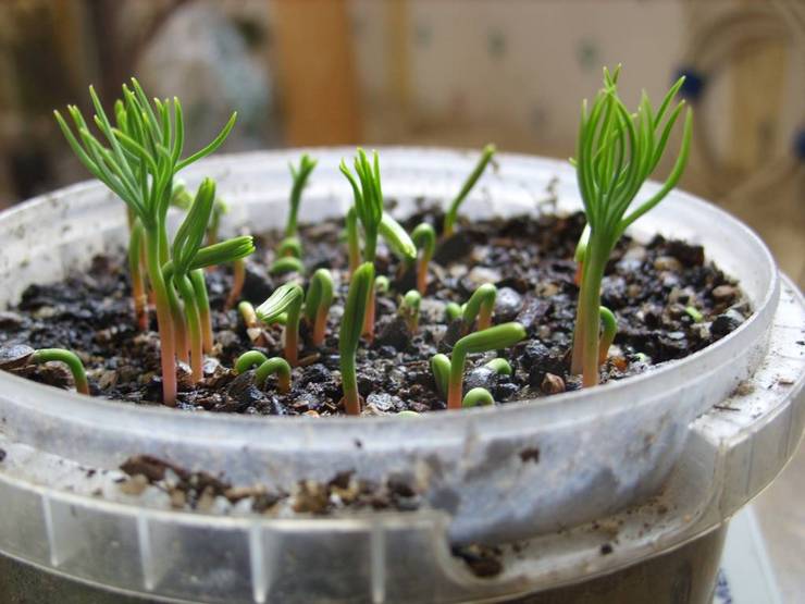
What is the maximum extent of the green sprout near column 141, row 180 (cm)?
=> 5.2 centimetres
For my lab report, what is the width of the short sprout near column 292, row 312 (cm)?
=> 0.7 centimetres
What would the short sprout near column 292, row 312 measure tip to tip (cm)?
=> 1.3 centimetres
Work out how far the short sprout near column 292, row 312 is from the camera's viewpoint. Measure in cm.
=> 26.3 centimetres
